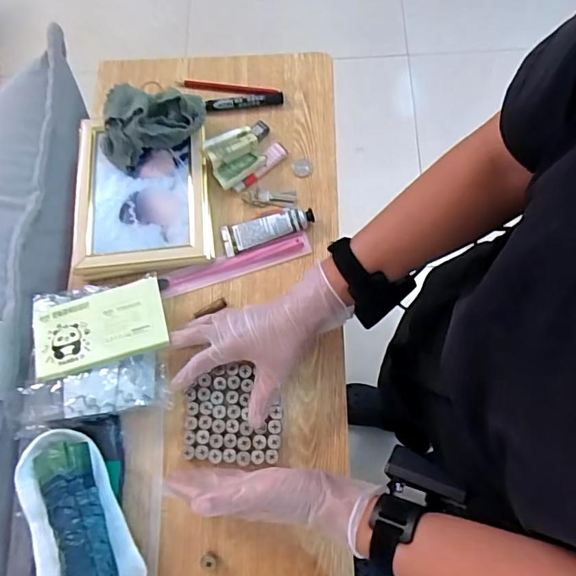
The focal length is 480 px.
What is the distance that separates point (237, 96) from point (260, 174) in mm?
128

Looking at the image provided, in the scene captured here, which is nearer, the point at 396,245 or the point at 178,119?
the point at 396,245

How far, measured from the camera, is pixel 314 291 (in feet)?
1.498

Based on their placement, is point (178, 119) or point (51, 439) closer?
point (51, 439)

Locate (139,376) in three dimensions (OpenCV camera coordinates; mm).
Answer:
(-153, 92, 494)

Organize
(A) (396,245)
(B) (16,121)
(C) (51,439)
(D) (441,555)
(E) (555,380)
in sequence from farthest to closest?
(B) (16,121) > (C) (51,439) > (A) (396,245) > (D) (441,555) > (E) (555,380)

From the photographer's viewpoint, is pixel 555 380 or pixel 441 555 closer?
pixel 555 380

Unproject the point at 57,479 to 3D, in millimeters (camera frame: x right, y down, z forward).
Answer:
(-214, 178, 444)

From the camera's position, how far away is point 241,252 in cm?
56.1

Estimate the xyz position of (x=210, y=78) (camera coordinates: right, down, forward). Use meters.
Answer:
(-0.104, -0.281, 0.643)

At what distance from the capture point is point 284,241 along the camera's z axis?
1.832 feet

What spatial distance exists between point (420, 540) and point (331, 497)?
79 mm

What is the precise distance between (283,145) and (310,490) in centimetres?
40.1

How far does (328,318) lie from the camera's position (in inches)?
18.25

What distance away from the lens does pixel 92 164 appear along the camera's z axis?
23.64 inches

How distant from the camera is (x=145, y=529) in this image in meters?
0.485

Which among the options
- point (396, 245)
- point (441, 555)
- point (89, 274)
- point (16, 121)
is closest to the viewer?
point (441, 555)

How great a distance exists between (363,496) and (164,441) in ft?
0.738

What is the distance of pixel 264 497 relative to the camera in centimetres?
40.2

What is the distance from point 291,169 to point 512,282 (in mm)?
355

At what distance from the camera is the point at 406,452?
43.0 cm

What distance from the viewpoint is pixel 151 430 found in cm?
51.4

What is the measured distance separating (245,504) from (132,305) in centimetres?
23.8
